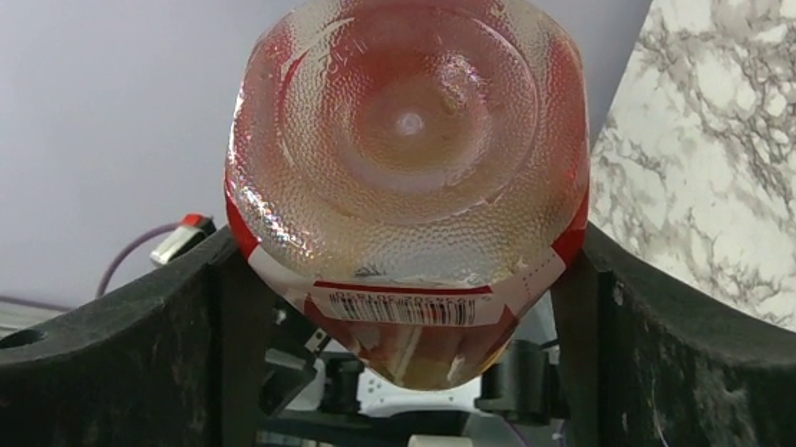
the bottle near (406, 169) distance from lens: 4 in
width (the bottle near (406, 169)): 3 in
